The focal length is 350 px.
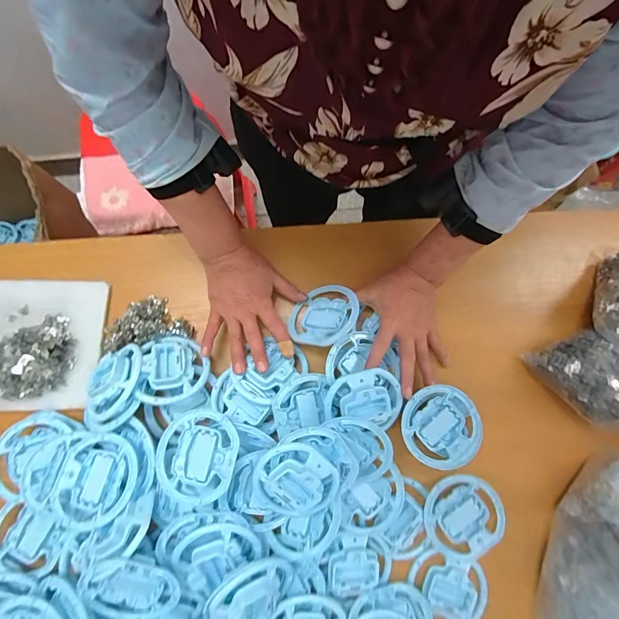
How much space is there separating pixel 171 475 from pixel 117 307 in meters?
0.266

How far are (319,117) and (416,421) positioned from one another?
0.381 meters

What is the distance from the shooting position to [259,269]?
486mm

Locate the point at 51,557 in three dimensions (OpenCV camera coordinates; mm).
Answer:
(-330, 319, 460)

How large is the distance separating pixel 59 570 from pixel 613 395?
2.467ft

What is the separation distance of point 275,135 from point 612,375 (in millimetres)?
540

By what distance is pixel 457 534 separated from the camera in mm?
465

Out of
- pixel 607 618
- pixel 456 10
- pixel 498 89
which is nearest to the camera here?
pixel 456 10

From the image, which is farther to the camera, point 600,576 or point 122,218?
point 122,218

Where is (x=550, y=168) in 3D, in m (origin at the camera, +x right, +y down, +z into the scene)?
(0.239, -0.139, 0.346)

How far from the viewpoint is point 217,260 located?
1.533 ft

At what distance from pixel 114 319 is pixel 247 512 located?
1.104 feet

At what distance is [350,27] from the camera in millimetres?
202

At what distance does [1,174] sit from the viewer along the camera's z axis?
1262 millimetres

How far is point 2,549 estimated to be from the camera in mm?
467

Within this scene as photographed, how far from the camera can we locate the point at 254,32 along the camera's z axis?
235 mm

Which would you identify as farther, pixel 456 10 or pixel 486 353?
pixel 486 353

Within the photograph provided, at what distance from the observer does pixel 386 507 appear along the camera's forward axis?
0.457 metres

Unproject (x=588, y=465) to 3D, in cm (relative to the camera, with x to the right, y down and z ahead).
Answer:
(39.1, 21.9, 47.8)

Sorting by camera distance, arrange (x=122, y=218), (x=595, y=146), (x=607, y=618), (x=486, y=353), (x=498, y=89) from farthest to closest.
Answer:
(x=122, y=218)
(x=486, y=353)
(x=607, y=618)
(x=595, y=146)
(x=498, y=89)

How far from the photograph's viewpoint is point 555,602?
42.6 cm

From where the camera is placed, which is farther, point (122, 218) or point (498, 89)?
point (122, 218)

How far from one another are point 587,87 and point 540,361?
34.6 centimetres
